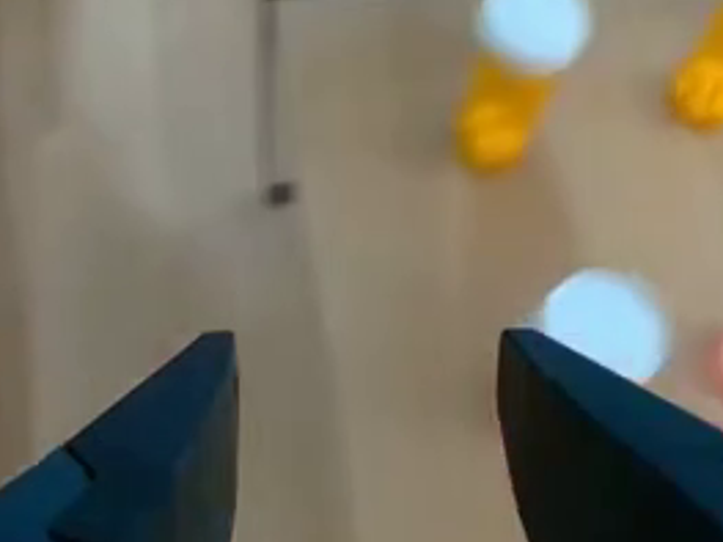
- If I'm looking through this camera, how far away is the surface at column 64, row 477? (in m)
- 0.068 m
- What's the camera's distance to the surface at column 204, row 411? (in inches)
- 3.2 in
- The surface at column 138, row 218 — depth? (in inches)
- 16.5 in
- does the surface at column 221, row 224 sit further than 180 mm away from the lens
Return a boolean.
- true
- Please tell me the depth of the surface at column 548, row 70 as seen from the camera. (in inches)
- 8.8 in
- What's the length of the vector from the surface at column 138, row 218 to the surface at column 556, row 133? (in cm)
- 21.8 cm
